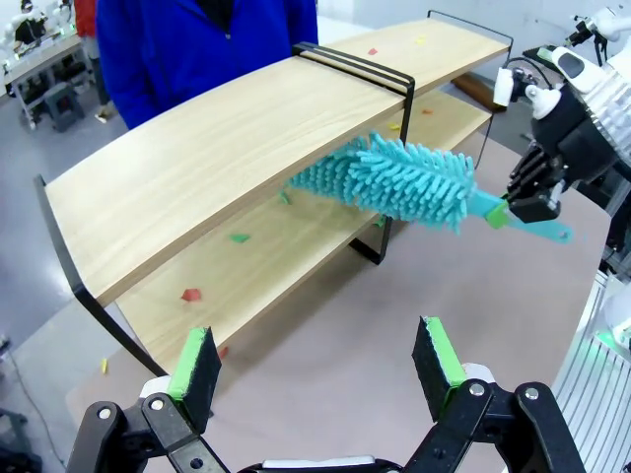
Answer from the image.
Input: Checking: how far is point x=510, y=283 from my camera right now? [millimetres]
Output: I'd say 626mm.
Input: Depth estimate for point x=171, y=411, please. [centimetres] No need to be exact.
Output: The depth is 9cm.
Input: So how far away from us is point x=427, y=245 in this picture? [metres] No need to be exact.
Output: Roughly 0.69m.
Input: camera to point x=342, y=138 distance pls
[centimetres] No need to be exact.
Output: Approximately 36cm.
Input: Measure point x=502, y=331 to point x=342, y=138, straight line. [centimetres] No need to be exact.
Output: 45cm
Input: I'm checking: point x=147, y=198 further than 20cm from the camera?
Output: Yep
